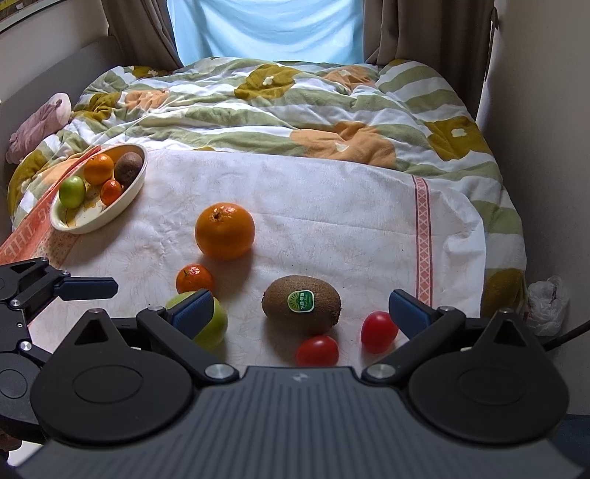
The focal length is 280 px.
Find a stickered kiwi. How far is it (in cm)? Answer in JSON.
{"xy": [301, 304], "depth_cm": 20.5}
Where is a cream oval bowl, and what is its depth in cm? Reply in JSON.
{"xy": [125, 200], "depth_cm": 31.9}
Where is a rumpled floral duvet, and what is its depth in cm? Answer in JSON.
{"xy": [295, 110], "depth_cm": 79.3}
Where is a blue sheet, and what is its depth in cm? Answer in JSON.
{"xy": [266, 29], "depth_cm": 122.8}
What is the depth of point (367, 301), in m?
0.242
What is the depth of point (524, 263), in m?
0.411
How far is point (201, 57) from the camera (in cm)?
141.8
